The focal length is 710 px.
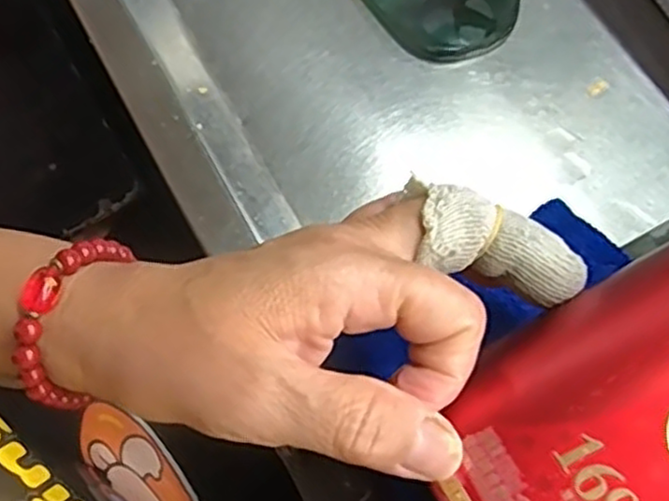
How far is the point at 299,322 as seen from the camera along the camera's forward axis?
190mm

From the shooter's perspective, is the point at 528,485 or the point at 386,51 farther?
the point at 386,51

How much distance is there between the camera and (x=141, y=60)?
0.338 meters

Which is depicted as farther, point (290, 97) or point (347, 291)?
point (290, 97)

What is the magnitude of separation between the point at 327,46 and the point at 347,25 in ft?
0.048

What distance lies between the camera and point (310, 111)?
13.71 inches

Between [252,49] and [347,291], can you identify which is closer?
[347,291]

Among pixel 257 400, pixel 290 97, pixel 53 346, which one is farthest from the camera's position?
pixel 290 97

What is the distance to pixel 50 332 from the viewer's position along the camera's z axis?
202 millimetres

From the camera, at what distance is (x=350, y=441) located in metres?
0.180

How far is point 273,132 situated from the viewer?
343 mm

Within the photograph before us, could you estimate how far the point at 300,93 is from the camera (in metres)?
0.350

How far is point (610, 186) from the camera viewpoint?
0.346 metres

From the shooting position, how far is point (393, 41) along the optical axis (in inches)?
14.09

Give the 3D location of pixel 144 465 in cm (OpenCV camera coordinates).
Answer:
(-8.4, 9.6, 30.8)

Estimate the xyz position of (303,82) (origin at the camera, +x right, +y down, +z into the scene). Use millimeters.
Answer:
(-16, -83, 352)

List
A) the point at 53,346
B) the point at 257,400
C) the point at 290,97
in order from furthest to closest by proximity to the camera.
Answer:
1. the point at 290,97
2. the point at 53,346
3. the point at 257,400

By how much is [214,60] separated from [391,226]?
17.1 cm

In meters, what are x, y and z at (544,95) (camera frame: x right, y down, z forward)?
(0.102, -0.075, 0.358)

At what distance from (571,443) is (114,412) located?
0.198 meters

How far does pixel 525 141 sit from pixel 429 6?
3.22 inches

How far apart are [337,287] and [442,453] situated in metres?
0.052

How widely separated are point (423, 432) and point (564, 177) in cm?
19.7
